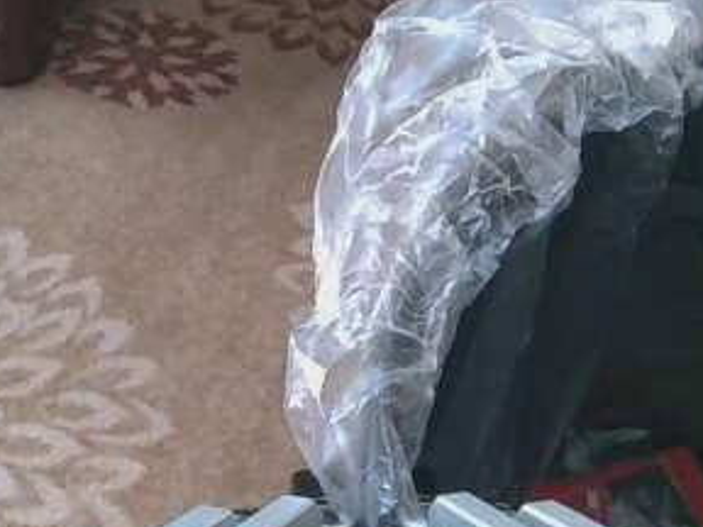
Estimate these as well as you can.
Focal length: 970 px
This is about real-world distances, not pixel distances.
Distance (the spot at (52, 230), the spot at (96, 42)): 13.5 inches.
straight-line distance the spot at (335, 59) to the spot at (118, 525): 27.5 inches.
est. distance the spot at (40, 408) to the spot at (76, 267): 6.2 inches.
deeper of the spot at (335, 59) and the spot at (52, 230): The spot at (335, 59).
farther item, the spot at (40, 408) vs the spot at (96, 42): The spot at (96, 42).
